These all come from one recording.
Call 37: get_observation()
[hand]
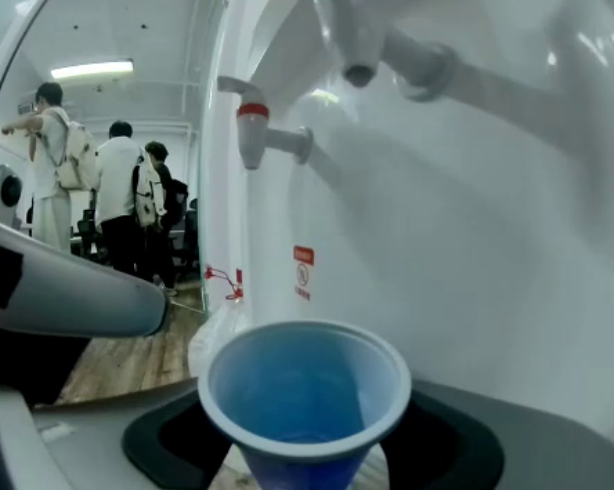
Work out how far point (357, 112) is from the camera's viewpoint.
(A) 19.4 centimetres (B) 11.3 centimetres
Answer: B
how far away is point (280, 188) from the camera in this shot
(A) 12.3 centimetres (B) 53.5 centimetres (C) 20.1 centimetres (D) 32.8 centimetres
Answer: C
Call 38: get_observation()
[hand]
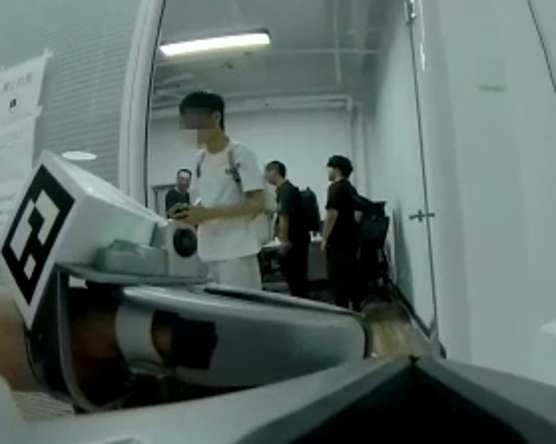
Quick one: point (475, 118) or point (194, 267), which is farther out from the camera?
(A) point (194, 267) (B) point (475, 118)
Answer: B
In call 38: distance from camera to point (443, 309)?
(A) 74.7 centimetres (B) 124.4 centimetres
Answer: A
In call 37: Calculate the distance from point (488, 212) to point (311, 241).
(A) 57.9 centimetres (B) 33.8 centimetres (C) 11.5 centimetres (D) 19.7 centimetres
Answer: C
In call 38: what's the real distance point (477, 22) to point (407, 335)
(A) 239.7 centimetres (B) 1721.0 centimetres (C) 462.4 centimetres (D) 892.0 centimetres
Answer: A
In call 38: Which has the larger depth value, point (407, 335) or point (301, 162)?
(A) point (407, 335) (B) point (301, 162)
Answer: B
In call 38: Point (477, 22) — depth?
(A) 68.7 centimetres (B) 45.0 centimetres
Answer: A
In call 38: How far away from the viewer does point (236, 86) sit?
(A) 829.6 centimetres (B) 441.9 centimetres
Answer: B
